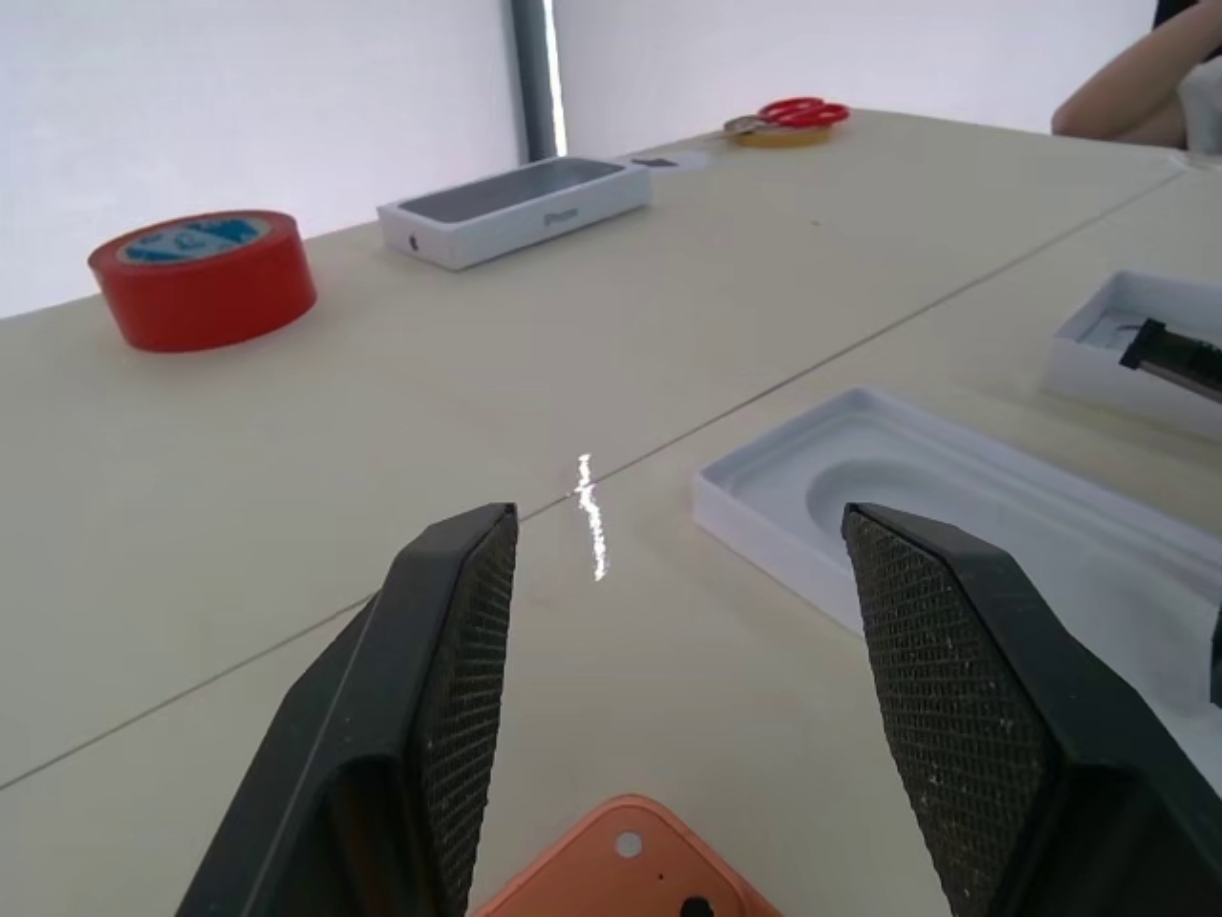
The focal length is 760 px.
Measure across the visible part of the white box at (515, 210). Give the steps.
True size ~ 20.3 cm
Endpoints: (388, 245), (648, 175)
Size in the image = sqrt((648 - 388)**2 + (245 - 175)**2) = 269 px
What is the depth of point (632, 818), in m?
0.17
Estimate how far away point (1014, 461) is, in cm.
26.3
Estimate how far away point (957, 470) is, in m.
0.28
